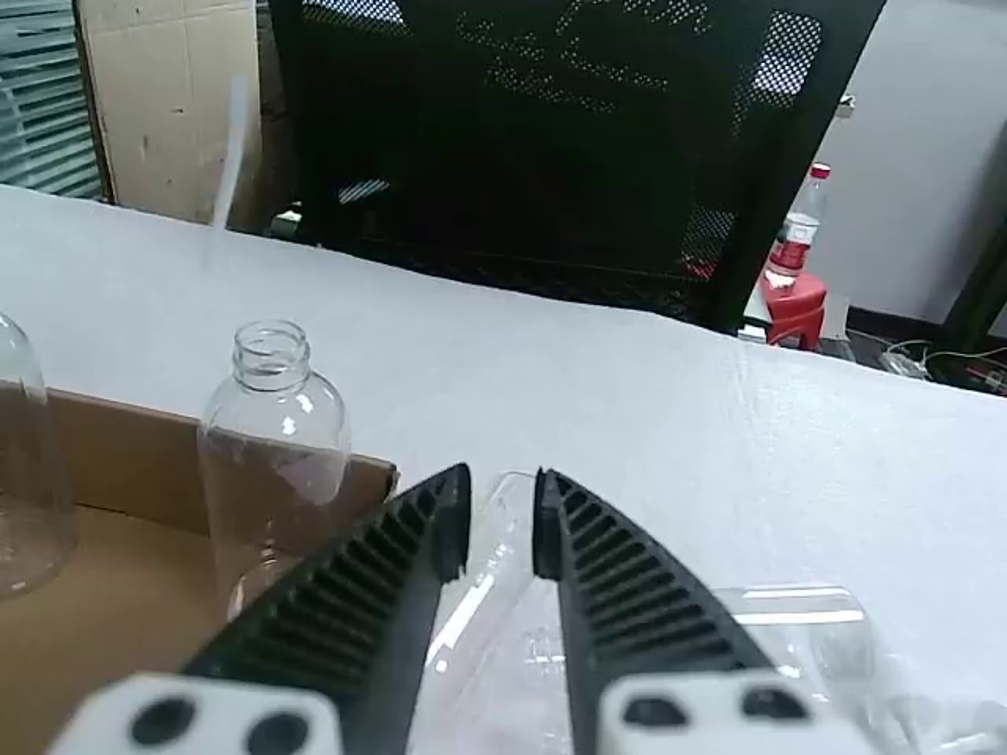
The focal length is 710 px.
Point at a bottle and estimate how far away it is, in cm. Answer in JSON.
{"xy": [274, 428], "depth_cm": 19.3}
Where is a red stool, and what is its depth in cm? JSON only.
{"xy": [798, 305], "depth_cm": 124.1}
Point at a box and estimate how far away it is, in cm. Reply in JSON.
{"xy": [131, 606], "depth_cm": 23.5}
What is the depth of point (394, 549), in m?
0.109
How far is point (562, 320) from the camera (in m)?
0.440
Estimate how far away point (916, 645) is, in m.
0.274
